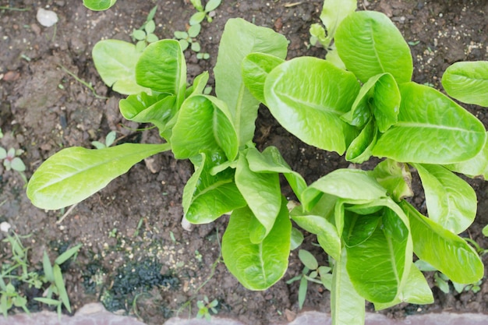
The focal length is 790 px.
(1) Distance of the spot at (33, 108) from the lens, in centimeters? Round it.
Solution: 77
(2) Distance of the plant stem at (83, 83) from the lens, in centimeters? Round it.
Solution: 77
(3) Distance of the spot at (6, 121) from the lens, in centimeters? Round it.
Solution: 78
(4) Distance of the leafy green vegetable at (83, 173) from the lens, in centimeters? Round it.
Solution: 66
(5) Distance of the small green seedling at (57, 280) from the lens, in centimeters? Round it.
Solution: 76
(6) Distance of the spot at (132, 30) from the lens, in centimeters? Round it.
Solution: 77
